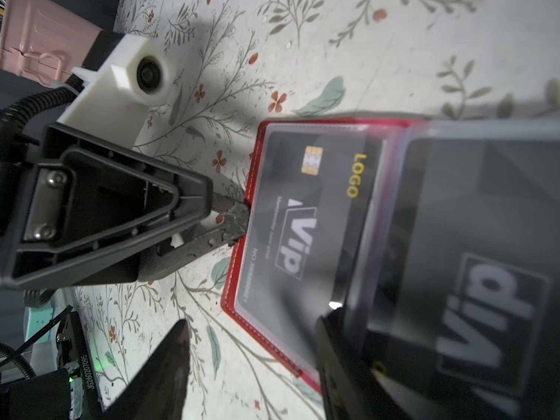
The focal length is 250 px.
<question>Tell me whether the lifted sleeve located at <484, 226> has to head closer to the camera or farther from the camera to reach the card holder located at <238, 290>.</question>
<answer>farther</answer>
<question>Across the image, toward the lifted sleeve located at <484, 226>, which way does the card holder located at <238, 290> need to go? Left or right?</question>
<answer>right</answer>
<question>Toward the lifted sleeve located at <484, 226> in the image: is the card holder located at <238, 290> moved up or down?</question>
<answer>up</answer>
